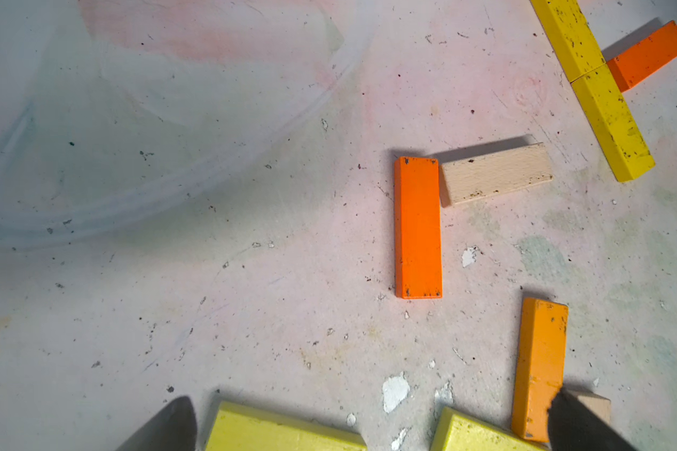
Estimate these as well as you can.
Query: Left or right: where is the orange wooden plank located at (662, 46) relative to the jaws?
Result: right
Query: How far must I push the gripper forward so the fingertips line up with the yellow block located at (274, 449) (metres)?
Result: 0.056
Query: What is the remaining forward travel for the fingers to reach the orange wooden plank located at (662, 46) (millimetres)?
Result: 272
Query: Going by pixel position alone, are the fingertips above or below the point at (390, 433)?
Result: above
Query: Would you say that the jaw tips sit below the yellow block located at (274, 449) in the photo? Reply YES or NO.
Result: NO
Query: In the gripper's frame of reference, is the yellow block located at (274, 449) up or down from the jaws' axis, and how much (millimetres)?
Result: down 122
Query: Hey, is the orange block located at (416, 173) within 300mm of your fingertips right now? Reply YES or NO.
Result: YES
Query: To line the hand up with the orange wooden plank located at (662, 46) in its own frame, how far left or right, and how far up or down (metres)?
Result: right 0.254 and up 0.053
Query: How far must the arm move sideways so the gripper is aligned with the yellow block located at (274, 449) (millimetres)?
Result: left 55
